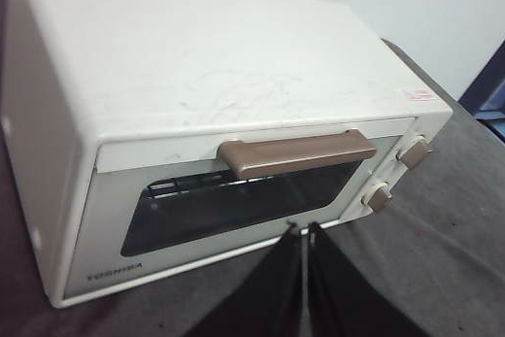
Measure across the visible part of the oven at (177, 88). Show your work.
True size ≈ 38.5 cm
Edges: (6, 138), (371, 32)
Apparent size = √((371 - 6)² + (138 - 32)²) = 380 px
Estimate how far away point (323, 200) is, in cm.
47.2
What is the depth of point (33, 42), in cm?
29.6
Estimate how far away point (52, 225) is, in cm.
29.1
